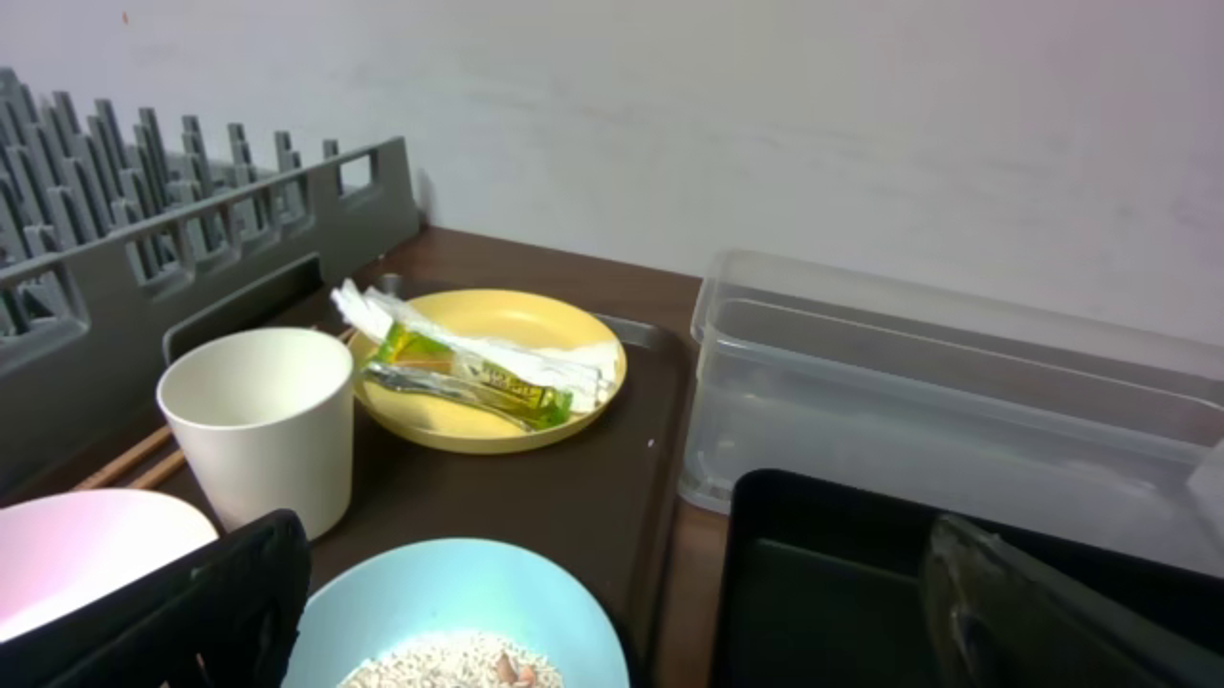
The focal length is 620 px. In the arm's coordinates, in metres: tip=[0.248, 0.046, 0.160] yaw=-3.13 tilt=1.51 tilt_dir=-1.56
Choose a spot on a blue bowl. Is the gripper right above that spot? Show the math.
Blue bowl: pixel (444, 583)
Spot straight below the gripper: below the image
Offset right in the image ≈ -0.058 m
Offset up in the image ≈ 0.104 m
Image right, in the arm's axes = (cos(yaw), sin(yaw)) = (cos(-3.13), sin(-3.13)) = (-1.000, -0.012)
Image up, in the arm's axes = (-sin(yaw), cos(yaw)) = (0.012, -1.000)
Move = offset right * image right + offset up * image up = -0.058 * (-1.000, -0.012) + 0.104 * (0.012, -1.000) = (0.059, -0.103) m
Target = tip + move = (0.248, 0.046) + (0.059, -0.103) = (0.307, -0.057) m
Distance to move = sqrt(0.059^2 + (-0.103)^2) = 0.119 m
Lined up (within 0.02 m)? 0.119 >= 0.02, so no
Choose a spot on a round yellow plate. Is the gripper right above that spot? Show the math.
Round yellow plate: pixel (528, 318)
Spot straight below the gripper: below the image
Offset right in the image ≈ -0.056 m
Offset up in the image ≈ 0.375 m
Image right, in the arm's axes = (cos(yaw), sin(yaw)) = (cos(-3.13), sin(-3.13)) = (-1.000, -0.012)
Image up, in the arm's axes = (-sin(yaw), cos(yaw)) = (0.012, -1.000)
Move = offset right * image right + offset up * image up = -0.056 * (-1.000, -0.012) + 0.375 * (0.012, -1.000) = (0.060, -0.374) m
Target = tip + move = (0.248, 0.046) + (0.060, -0.374) = (0.308, -0.328) m
Distance to move = sqrt(0.060^2 + (-0.374)^2) = 0.379 m
Lined up (within 0.02 m)? 0.379 >= 0.02, so no
